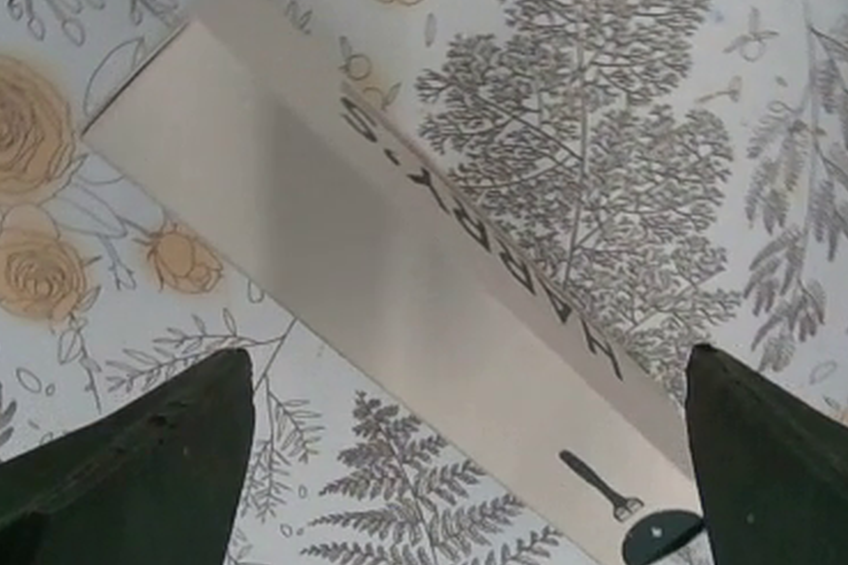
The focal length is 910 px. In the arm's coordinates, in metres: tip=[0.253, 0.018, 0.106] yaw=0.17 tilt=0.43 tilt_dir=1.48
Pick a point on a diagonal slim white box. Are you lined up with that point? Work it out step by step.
Diagonal slim white box: pixel (396, 292)
Going straight down, the gripper lands at: (447, 252)
Offset right in the image: about -0.010 m
Offset up in the image: about -0.007 m
Image right, in the arm's axes = (cos(yaw), sin(yaw)) = (cos(0.17), sin(0.17)) = (0.986, 0.169)
Image up, in the arm's axes = (-sin(yaw), cos(yaw)) = (-0.169, 0.986)
Move = offset right * image right + offset up * image up = -0.010 * (0.986, 0.169) + (-0.007) * (-0.169, 0.986) = (-0.009, -0.009) m
New position = tip + move = (0.253, 0.018) + (-0.009, -0.009) = (0.244, 0.009) m
Distance to move = sqrt((-0.009)^2 + (-0.009)^2) = 0.013 m
Lined up (within 0.02 m)? 0.013 < 0.02, so yes
